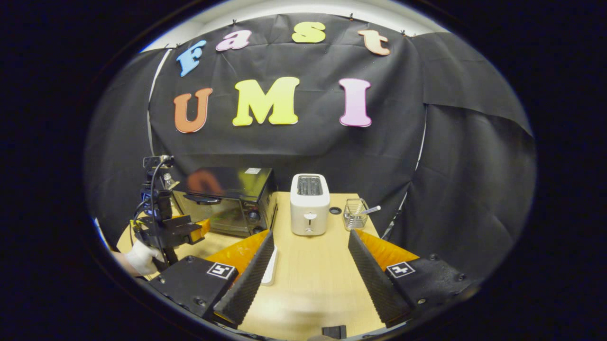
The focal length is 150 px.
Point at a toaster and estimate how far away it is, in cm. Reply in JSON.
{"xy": [309, 203], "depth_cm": 39.6}
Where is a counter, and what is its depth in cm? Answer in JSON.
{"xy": [313, 265], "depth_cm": 34.3}
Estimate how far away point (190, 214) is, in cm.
38.2
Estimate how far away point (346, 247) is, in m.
0.401
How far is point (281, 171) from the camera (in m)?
0.789
